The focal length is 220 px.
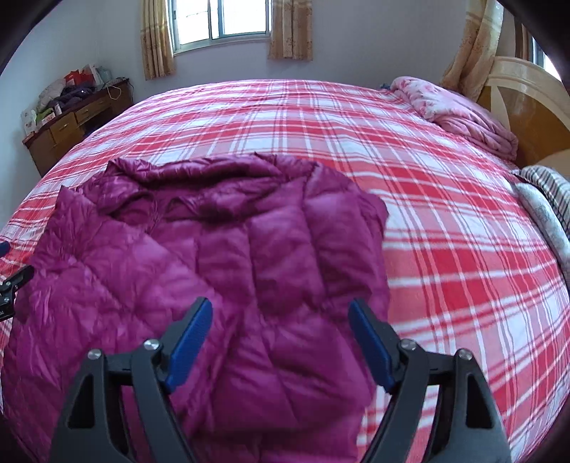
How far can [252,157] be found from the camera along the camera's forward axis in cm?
24.2

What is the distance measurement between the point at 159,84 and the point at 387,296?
8.370 ft

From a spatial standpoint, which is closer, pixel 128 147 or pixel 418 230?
pixel 418 230

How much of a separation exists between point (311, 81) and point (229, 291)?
3.762 feet

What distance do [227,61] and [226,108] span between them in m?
1.603

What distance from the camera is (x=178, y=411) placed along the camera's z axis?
0.088 m

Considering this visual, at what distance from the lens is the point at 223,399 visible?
10.2 cm

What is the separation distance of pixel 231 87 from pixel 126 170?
83.5cm

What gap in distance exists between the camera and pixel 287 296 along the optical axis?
0.460ft

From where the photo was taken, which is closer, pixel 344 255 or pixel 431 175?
pixel 344 255

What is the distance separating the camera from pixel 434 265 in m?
0.185

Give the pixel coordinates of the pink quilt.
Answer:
(460, 114)

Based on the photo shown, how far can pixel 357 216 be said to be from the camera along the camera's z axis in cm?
15.8

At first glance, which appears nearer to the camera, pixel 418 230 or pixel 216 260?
pixel 216 260

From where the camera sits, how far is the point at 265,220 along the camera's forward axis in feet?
0.562

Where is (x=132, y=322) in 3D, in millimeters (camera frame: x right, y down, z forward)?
(-105, 57, 124)

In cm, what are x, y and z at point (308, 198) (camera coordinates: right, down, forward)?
(2.6, -3.9, 18.3)

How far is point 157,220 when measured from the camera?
21.1cm
